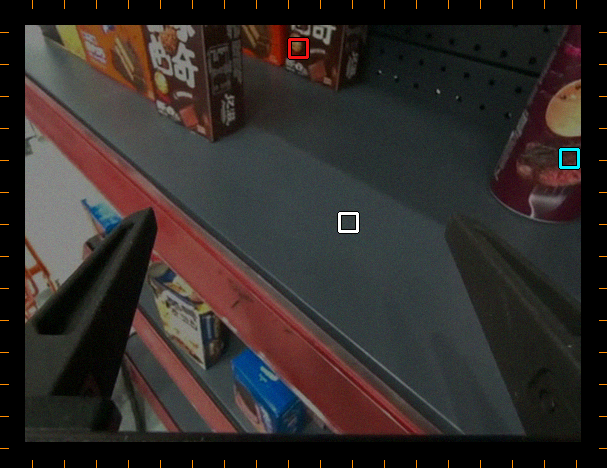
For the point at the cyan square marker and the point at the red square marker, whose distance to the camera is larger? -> the point at the red square marker
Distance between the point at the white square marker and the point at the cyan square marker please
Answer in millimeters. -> 162 millimeters
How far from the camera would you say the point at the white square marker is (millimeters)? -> 311 millimeters
